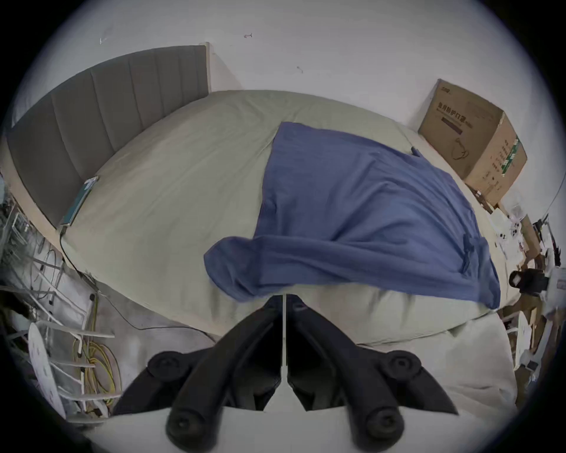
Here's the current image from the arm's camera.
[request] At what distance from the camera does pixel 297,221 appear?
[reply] approx. 22.5 centimetres
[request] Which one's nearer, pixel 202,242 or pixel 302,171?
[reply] pixel 202,242
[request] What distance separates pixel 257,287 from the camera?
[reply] approx. 16.7 centimetres
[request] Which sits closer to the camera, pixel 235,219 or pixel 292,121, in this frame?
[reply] pixel 235,219
